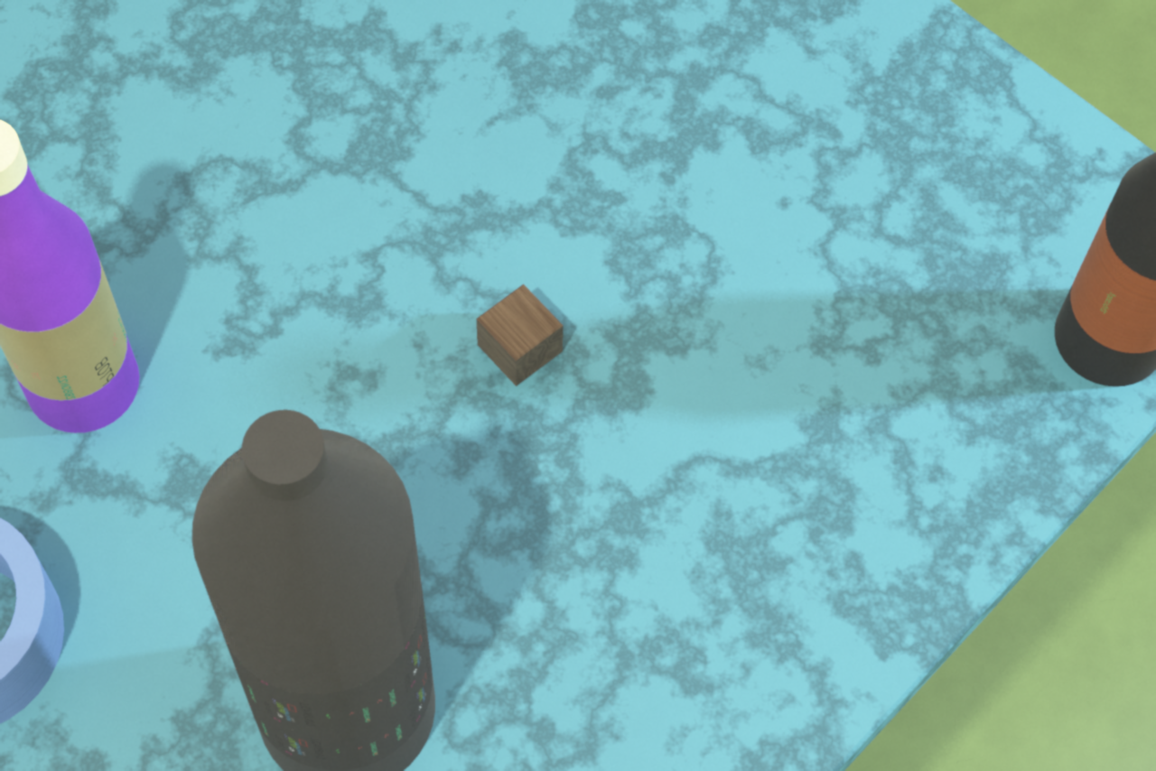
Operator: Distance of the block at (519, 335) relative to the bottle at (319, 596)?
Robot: Just about 0.320 m.
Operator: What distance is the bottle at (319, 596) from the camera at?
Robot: Approximately 0.833 m.
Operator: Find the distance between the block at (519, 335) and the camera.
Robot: 1.127 m from the camera.
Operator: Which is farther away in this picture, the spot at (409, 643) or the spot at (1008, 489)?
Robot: That's the spot at (1008, 489).
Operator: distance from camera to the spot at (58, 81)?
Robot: Estimated at 1.228 m.
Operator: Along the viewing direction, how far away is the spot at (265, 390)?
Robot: I'd estimate 1.146 m.
